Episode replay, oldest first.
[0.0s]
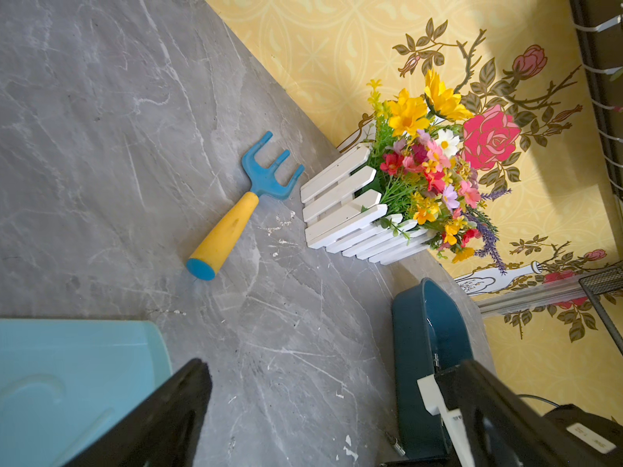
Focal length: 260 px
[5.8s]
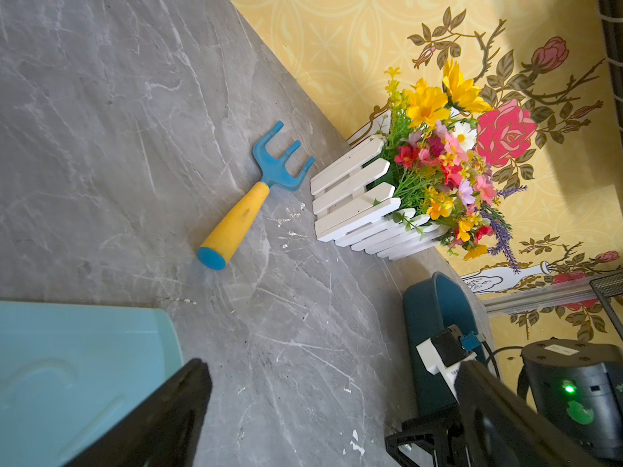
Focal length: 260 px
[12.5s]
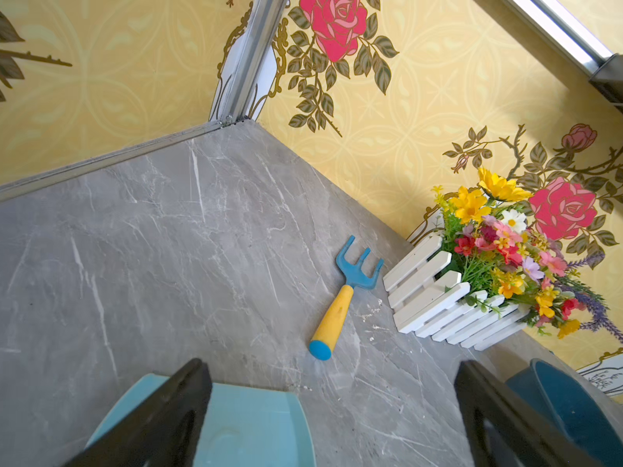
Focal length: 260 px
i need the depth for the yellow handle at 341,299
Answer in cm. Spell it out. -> thirty-three centimetres
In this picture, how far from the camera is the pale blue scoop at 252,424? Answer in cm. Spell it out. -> twenty-one centimetres
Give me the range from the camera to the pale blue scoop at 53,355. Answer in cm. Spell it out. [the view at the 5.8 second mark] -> fifteen centimetres
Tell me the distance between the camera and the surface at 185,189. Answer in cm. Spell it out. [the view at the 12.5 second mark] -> thirty-four centimetres
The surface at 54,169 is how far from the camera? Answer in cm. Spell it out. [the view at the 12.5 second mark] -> thirty-two centimetres
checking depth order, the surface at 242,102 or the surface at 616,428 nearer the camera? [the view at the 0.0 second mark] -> the surface at 616,428
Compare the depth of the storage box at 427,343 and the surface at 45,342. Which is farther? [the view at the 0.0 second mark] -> the storage box at 427,343
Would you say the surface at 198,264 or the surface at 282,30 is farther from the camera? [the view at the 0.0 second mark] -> the surface at 282,30
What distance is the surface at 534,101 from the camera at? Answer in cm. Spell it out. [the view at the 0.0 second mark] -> forty-two centimetres
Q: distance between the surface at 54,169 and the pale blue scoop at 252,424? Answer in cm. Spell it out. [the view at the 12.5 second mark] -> thirty-four centimetres
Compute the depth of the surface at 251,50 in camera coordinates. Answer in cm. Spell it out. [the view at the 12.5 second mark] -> forty-nine centimetres
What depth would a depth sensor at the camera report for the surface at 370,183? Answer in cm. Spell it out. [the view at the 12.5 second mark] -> fifty-seven centimetres
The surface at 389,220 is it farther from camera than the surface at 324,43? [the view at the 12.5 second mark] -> yes
